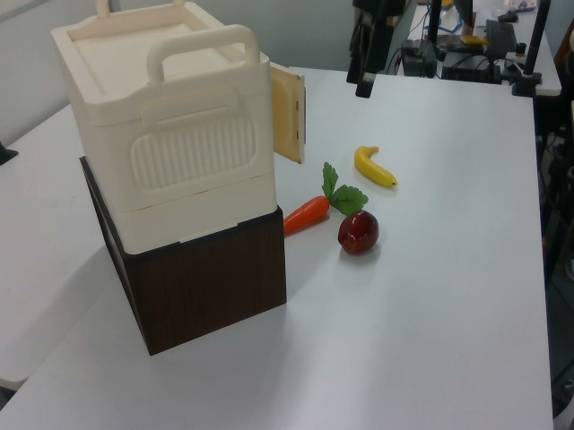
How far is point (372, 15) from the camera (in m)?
0.772
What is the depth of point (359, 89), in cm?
79.5
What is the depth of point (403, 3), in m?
0.770
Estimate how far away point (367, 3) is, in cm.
76.2
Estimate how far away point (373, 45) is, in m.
0.747
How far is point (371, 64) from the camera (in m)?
0.757
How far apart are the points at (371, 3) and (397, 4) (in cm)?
3.7
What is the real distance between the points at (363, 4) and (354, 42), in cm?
7.9
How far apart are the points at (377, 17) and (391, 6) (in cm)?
2.4
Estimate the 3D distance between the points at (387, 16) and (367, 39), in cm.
4.1
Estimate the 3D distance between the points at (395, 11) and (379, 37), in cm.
5.5
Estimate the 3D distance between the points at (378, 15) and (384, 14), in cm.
0.9
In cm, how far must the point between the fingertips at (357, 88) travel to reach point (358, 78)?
4.4
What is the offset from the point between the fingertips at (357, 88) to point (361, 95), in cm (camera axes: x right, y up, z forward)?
0.1, -2.1, -4.4
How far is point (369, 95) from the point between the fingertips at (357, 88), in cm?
4.9
